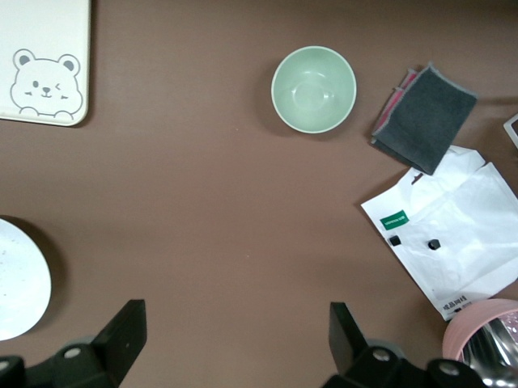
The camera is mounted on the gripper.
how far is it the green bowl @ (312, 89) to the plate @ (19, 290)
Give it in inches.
23.7in
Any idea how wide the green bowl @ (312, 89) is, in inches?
4.8in
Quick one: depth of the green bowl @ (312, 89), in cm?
48.8cm
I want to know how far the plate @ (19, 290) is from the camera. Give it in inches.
21.3in
